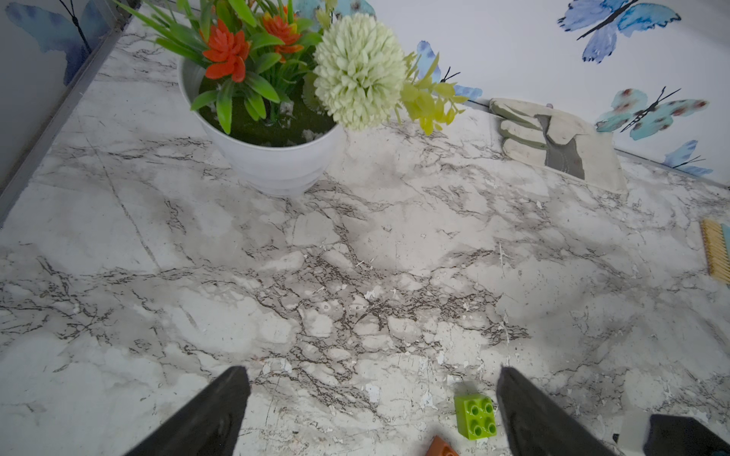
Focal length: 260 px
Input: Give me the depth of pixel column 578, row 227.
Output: 39.5 cm.
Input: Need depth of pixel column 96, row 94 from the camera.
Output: 28.6 cm.
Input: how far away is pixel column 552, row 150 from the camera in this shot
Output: 43.0 cm.
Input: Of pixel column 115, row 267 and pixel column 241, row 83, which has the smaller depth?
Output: Pixel column 241, row 83.
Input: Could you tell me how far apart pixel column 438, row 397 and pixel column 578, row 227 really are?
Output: 32.8 cm.
